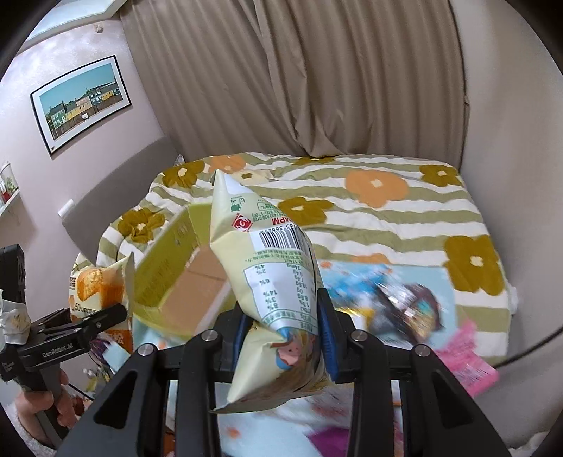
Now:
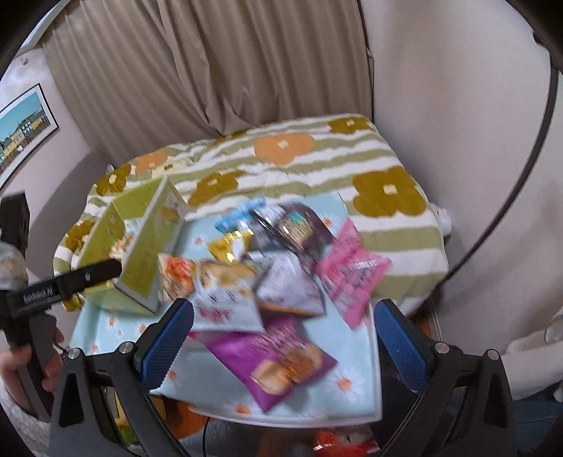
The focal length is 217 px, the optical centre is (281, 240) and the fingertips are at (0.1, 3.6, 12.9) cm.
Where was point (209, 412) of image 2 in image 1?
out of view
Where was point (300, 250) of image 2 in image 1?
[421, 344]
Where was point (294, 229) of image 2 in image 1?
[421, 321]
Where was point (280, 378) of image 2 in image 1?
out of view
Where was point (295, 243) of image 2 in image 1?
[417, 336]
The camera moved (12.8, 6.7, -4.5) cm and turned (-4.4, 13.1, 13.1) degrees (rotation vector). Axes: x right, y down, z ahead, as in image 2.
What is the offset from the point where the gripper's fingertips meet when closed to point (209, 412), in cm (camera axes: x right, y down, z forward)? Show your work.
Same point in image 1: out of view, so can't triangulate
Depth ≈ 21.8 cm
Right of the camera ≈ -10.1 cm
Down from the camera ≈ 24.1 cm
Offset = (right, down, depth) - fingertips = (-10.1, 24.1, 21.8) - (0.1, 3.6, 12.9) = (-10.2, 20.5, 8.9) cm
Between the fingers? no
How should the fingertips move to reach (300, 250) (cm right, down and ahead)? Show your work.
Same point in image 1: (421, 344)
Lens distortion: too large to triangulate
Depth ≈ 31.2 cm
Right of the camera = (x - centre x) * depth / focal length = (300 - 281) * 31.2 / 217 = 2.7 cm
Down from the camera = (y - centre y) * depth / focal length = (250 - 240) * 31.2 / 217 = 1.4 cm
Offset = (right, down, depth) - fingertips = (2.7, 1.4, 31.2) - (0.1, 3.6, 12.9) = (2.6, -2.2, 18.3) cm
Between the fingers? no
